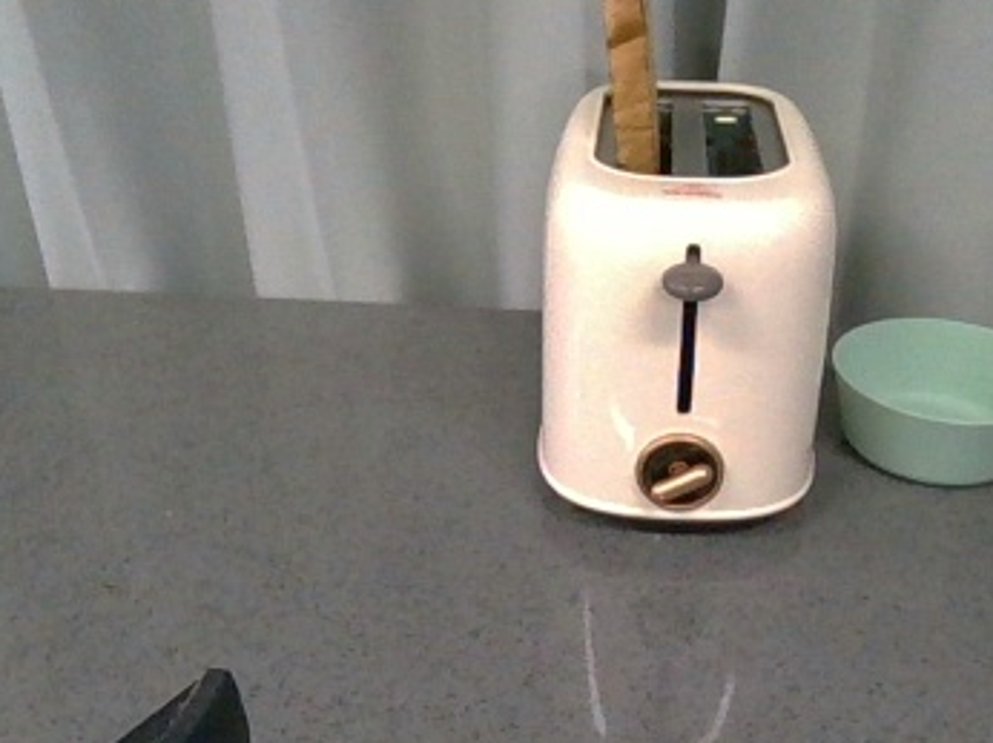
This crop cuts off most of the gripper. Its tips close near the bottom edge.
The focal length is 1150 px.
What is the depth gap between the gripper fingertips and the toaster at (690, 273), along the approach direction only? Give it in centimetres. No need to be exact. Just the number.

36

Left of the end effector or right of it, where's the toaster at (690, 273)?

right

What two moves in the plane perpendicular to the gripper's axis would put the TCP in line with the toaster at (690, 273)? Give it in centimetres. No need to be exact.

right by 3, down by 9

